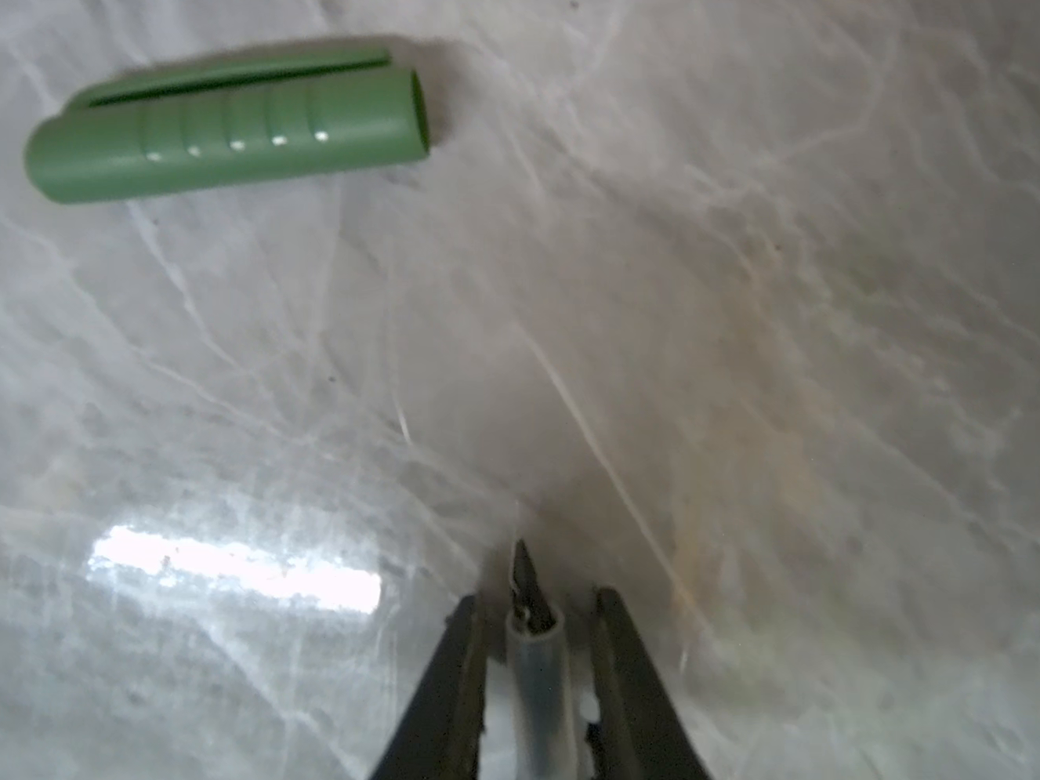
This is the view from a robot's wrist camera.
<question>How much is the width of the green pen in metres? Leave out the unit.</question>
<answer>0.018</answer>
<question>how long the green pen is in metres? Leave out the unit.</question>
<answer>0.058</answer>
